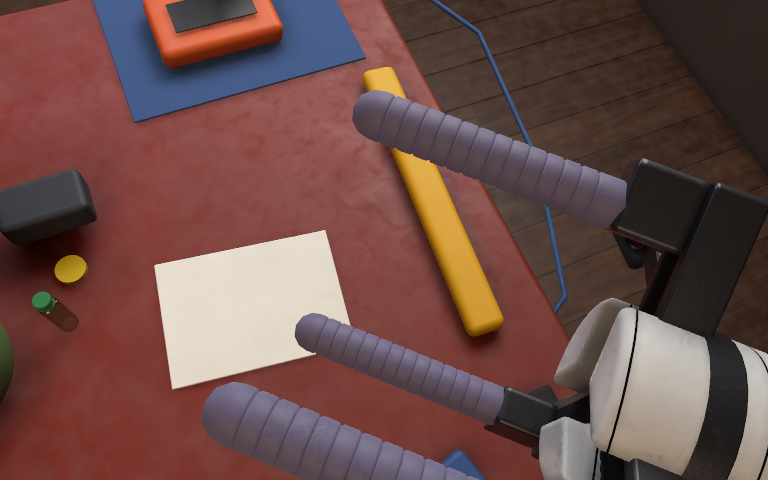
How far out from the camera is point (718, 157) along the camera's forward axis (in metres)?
1.889

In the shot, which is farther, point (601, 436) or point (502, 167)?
point (502, 167)

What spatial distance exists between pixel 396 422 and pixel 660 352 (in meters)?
0.587

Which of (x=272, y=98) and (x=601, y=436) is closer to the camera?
(x=601, y=436)

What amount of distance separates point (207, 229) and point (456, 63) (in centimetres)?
131.7

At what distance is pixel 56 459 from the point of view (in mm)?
686

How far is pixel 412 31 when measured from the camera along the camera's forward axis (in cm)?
196.7

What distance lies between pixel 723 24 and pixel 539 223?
2.710 feet

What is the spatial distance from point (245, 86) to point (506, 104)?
1.149m

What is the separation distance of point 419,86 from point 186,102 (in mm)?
340

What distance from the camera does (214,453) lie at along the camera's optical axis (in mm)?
705

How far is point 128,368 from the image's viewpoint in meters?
0.733

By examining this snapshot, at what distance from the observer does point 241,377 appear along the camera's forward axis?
0.743 meters

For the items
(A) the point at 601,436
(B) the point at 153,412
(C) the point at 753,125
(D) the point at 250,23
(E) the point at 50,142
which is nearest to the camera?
(A) the point at 601,436

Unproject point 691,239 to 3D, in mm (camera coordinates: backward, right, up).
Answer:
(-197, 97, 0)

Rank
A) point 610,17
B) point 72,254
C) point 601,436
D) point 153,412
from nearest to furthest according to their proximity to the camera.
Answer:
point 601,436, point 153,412, point 72,254, point 610,17

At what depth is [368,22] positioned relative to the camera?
0.987 m

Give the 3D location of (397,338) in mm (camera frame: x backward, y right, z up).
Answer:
(-782, 17, -123)

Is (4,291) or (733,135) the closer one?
(4,291)

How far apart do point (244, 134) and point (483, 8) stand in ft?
4.613

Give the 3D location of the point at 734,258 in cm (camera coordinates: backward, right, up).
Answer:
(-19.5, 10.9, -0.6)

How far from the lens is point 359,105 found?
20.8 cm

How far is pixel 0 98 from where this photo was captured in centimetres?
86.3
